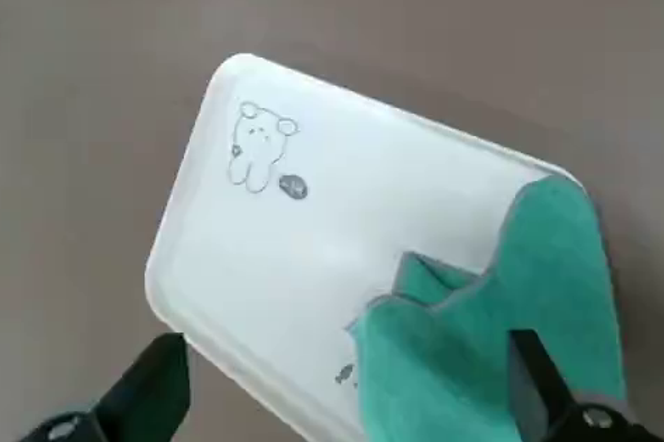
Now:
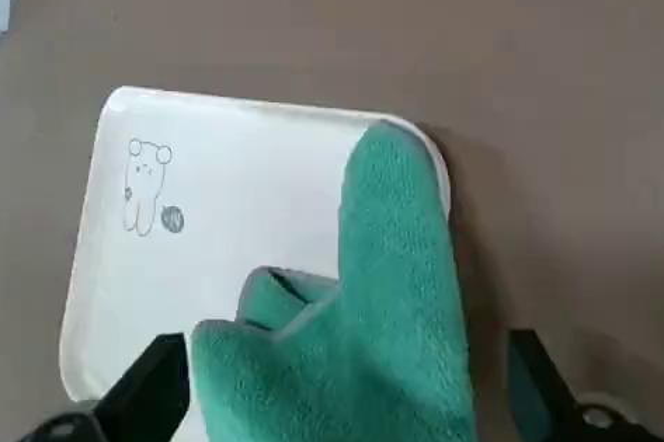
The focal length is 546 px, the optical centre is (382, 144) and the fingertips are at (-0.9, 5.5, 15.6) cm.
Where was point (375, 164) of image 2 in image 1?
[556, 209]
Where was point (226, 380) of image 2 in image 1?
[398, 338]
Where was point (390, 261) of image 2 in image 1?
[566, 281]
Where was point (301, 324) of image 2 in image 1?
[454, 304]
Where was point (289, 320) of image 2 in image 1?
[442, 299]
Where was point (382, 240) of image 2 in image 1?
[559, 264]
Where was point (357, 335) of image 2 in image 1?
[520, 324]
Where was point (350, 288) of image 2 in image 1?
[519, 290]
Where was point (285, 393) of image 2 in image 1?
[445, 351]
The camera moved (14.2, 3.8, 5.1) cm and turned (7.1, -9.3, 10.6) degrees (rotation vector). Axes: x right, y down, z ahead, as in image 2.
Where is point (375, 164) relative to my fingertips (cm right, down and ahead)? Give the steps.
Same point in image 1: (556, 209)
Lens distortion: small
Without the rotation = (556, 209) rotated by (-7.1, 9.3, -10.6) degrees = (681, 241)
Disparity in x = 681 - 375 = 306 px
Pixels from centre = 681 - 382 = 299 px
Depth = (focal length * move right - pixels from centre * move ahead) / disparity = (546 * 14.2 - 299 * 5.1) / 306 = (7753.2 - 1524.9) / 306 = 6228.3 / 306 = 20.4 cm
Right of the camera = (x - centre x) * depth / focal length = (375 - 382) * 20.4 / 546 = -0.3 cm
Down from the camera = (y - centre y) * depth / focal length = (164 - 144) * 20.4 / 546 = 0.7 cm
Offset = (right, down, depth) - fingertips = (-0.3, 0.7, 20.4) - (-0.9, 5.5, 15.6) = (0.6, -4.8, 4.8) cm
Would closing now pinch that exact spot? no
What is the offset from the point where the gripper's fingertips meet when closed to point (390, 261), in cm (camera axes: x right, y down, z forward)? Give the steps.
Same point in image 1: (566, 281)
Lens distortion: small
Without the rotation = (566, 281) rotated by (-7.1, 9.3, -10.6) degrees = (713, 319)
Disparity in x = 713 - 390 = 323 px
Pixels from centre = 713 - 382 = 331 px
Depth = (focal length * move right - pixels from centre * move ahead) / disparity = (546 * 14.2 - 331 * 5.1) / 323 = (7753.2 - 1688.1) / 323 = 6065.1 / 323 = 18.8 cm
Right of the camera = (x - centre x) * depth / focal length = (390 - 382) * 18.8 / 546 = 0.3 cm
Down from the camera = (y - centre y) * depth / focal length = (261 - 144) * 18.8 / 546 = 4.0 cm
Offset = (right, down, depth) - fingertips = (0.3, 4.0, 18.8) - (-0.9, 5.5, 15.6) = (1.2, -1.5, 3.2) cm
Would closing now pinch that exact spot? no
